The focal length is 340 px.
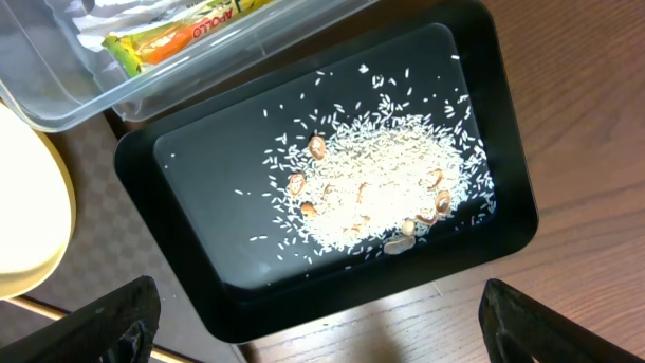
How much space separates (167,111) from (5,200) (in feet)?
0.533

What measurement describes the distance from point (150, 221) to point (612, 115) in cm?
36.7

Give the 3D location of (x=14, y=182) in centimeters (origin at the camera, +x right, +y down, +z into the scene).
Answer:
(-25.5, 0.1, 27.6)

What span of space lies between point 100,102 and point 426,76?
0.214 m

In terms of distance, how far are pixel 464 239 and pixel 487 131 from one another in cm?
9.1

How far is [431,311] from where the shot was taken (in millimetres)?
322

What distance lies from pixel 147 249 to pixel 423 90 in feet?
0.873

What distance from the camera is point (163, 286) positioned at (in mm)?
307

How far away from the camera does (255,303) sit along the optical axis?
31.2cm

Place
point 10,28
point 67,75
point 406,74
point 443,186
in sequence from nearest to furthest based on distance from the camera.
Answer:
point 10,28
point 67,75
point 406,74
point 443,186

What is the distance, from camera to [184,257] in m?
0.279

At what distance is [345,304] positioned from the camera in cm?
28.2

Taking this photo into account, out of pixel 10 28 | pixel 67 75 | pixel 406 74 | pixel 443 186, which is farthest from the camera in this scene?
pixel 443 186

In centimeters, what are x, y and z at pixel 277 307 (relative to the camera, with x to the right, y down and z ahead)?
(-4.0, 11.2, 30.3)

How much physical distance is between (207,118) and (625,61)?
320 mm

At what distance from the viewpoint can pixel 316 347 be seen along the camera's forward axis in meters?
0.332

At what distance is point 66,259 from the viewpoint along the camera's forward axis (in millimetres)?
298

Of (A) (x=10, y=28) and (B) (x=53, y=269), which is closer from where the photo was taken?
(A) (x=10, y=28)

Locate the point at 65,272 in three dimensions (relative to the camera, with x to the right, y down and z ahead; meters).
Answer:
(-0.232, 0.082, 0.301)

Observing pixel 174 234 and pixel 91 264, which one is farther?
pixel 91 264

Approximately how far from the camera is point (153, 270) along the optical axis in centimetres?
30.2

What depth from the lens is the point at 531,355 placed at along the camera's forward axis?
0.073 metres

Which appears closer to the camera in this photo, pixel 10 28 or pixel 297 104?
pixel 10 28
